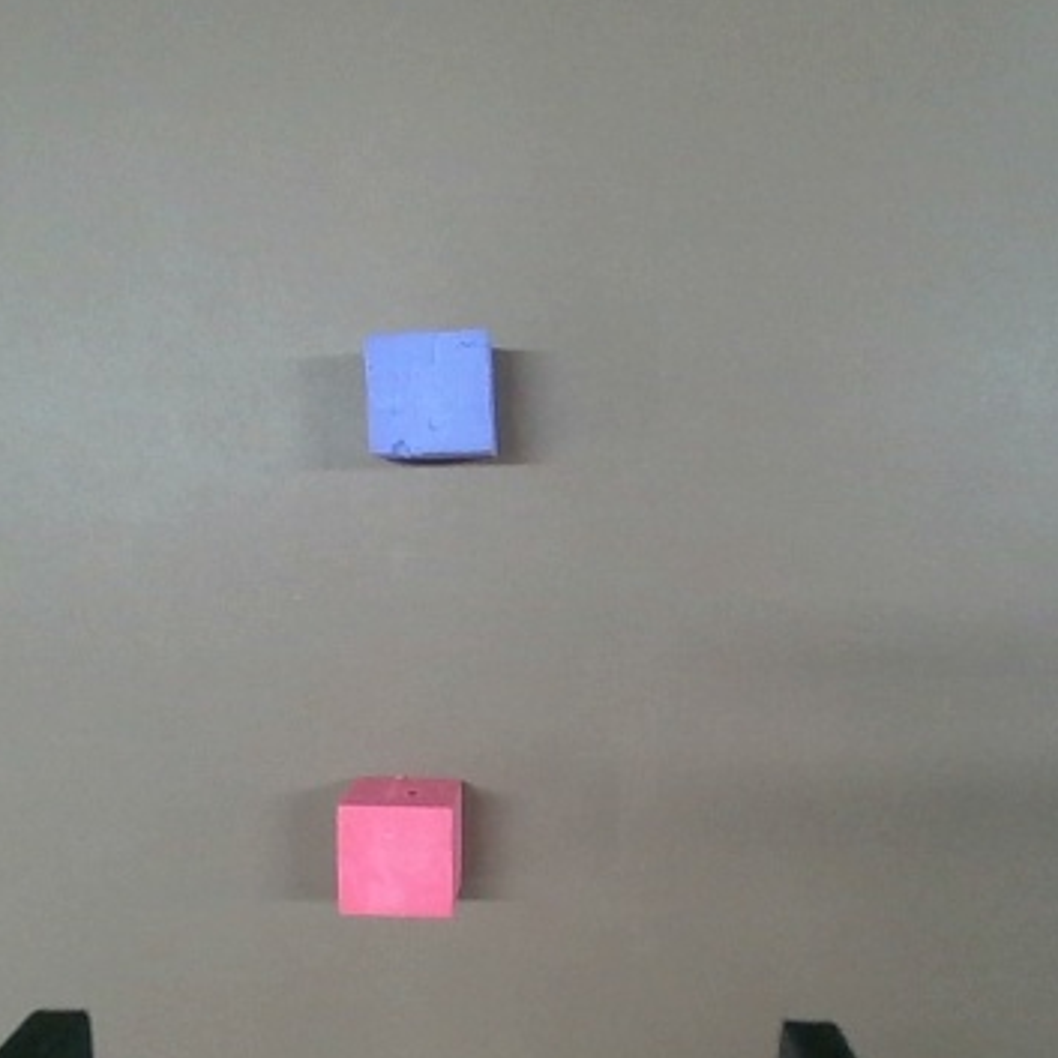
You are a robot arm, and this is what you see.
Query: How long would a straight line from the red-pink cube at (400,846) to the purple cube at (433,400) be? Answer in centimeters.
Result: That's roughly 22.7 cm.
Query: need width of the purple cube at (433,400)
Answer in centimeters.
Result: 6.4 cm wide.
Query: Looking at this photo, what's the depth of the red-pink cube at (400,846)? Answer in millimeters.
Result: It's 598 mm away.
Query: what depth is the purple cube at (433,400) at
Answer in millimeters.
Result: Estimated at 576 mm.
